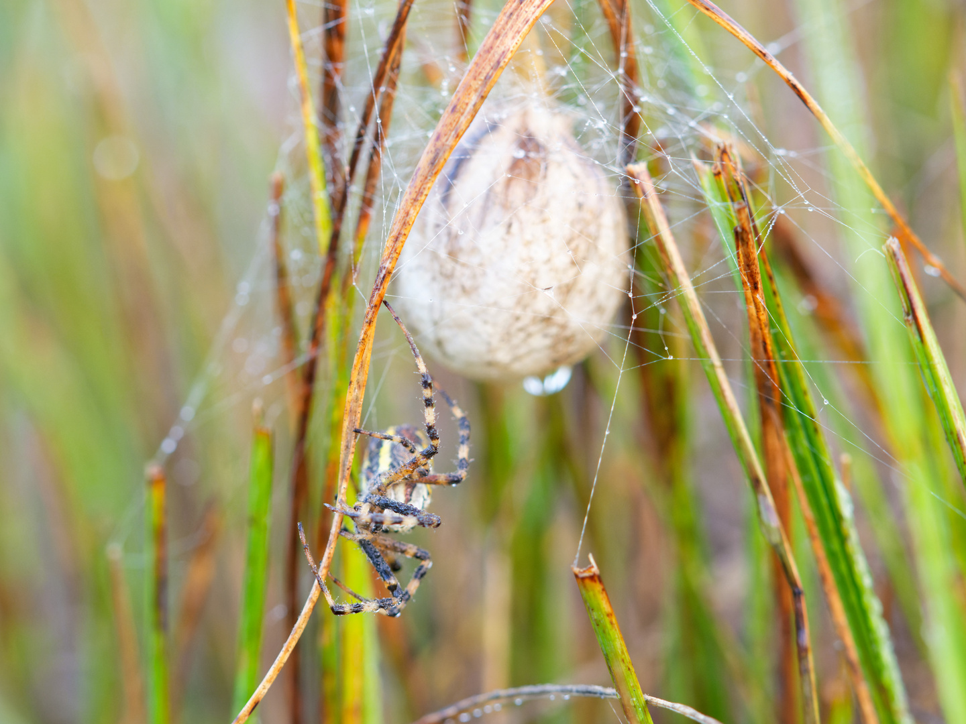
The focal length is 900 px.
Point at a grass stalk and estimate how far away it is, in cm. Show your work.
Pixel: (255, 565)
Edge pixels: (241, 706), (258, 414)
Size in the image = sqrt((258 - 241)^2 + (706 - 414)^2) = 292 px
Real size: about 2.7 cm
Distance = focal length * real size / size in the image = 900 * 2.7 / 292 = 8.3 cm
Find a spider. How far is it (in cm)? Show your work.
Pixel: (397, 498)
Edge pixels: (362, 611), (412, 336)
Size in the image = sqrt((412 - 362)^2 + (611 - 336)^2) = 280 px
Real size: about 2.9 cm
Distance = focal length * real size / size in the image = 900 * 2.9 / 280 = 9.3 cm
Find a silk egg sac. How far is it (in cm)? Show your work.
Pixel: (516, 249)
Edge pixels: (485, 379), (547, 102)
Size in the image = sqrt((547 - 485)^2 + (379 - 102)^2) = 284 px
Real size: about 2.5 cm
Distance = focal length * real size / size in the image = 900 * 2.5 / 284 = 7.9 cm
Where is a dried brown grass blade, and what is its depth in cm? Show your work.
Pixel: (284, 293)
Edge pixels: (274, 173), (294, 414)
Size in the image = sqrt((294 - 274)^2 + (414 - 173)^2) = 242 px
Real size: about 2.5 cm
Distance = focal length * real size / size in the image = 900 * 2.5 / 242 = 9.3 cm
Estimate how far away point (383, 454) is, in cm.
9.3
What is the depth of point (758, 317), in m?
0.07
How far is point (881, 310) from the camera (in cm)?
8.6
